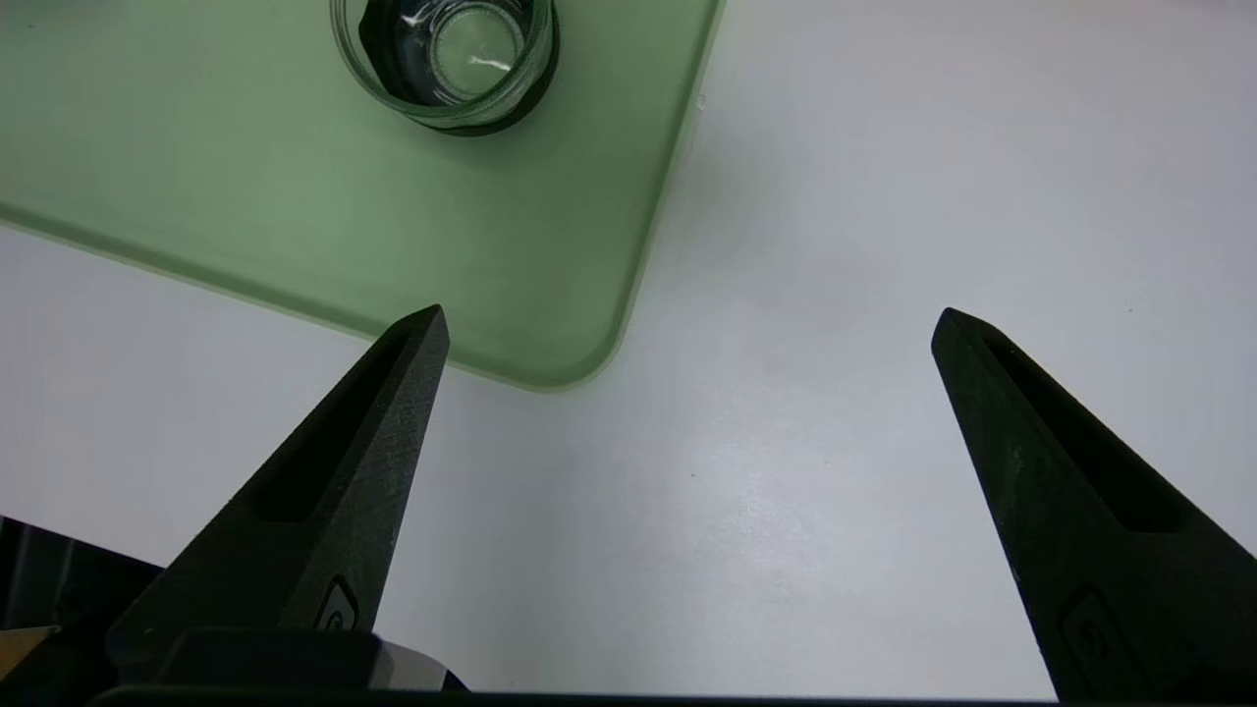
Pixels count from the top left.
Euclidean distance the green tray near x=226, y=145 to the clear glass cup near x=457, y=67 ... 11.0 cm.
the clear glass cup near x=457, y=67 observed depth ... 27.1 cm.
